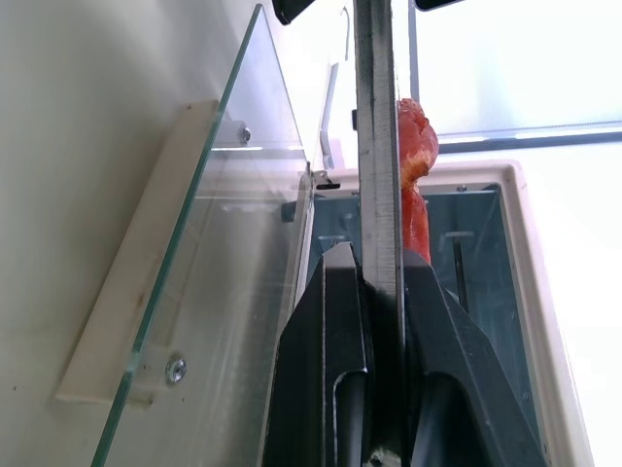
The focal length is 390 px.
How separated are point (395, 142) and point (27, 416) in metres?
0.137

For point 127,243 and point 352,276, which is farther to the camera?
point 127,243

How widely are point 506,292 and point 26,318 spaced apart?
245 mm

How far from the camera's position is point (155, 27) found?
0.626ft

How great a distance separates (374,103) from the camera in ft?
0.229

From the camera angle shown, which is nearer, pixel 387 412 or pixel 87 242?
pixel 387 412

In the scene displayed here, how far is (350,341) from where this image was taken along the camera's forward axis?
0.199 feet

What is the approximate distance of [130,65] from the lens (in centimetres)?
17.5

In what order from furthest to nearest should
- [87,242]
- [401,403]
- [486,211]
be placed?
[486,211], [87,242], [401,403]

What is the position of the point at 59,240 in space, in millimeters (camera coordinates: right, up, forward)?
(-87, -3, 134)

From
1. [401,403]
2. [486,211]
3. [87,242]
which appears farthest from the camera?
[486,211]

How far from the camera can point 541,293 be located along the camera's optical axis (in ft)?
0.698

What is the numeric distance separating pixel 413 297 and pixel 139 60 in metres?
0.177

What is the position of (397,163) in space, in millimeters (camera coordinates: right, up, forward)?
(16, 12, 67)

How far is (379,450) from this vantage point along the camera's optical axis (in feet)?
0.212

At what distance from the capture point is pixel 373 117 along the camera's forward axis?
0.229ft

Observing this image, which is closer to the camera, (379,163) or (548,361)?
(379,163)

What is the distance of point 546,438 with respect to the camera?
18.8 centimetres

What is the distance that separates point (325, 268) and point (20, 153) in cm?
11.1

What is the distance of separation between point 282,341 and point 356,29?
0.059 metres

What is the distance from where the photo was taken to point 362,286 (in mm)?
72

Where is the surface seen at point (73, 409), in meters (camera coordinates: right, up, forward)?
(-0.083, -0.062, 0.135)
